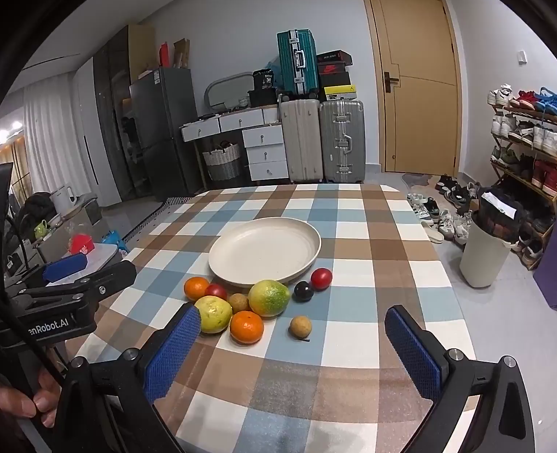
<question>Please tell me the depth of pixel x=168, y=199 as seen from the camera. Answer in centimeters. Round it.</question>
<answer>230</answer>
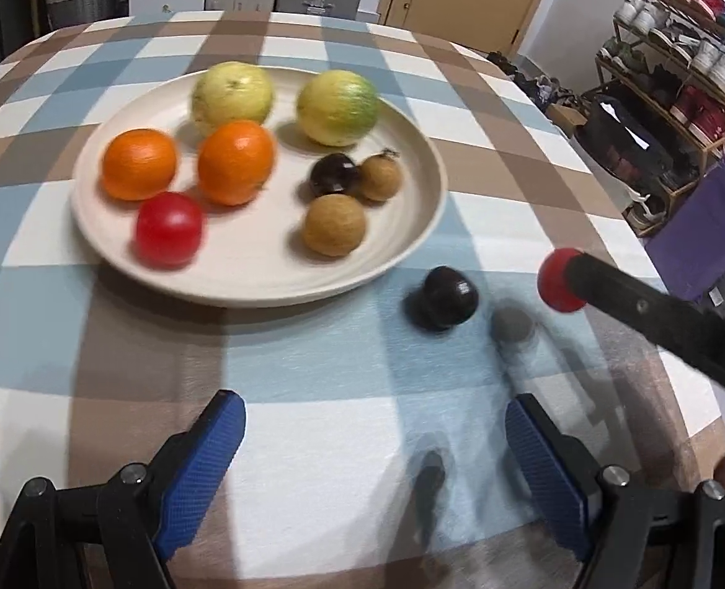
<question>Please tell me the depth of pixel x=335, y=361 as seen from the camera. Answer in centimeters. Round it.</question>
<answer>15</answer>
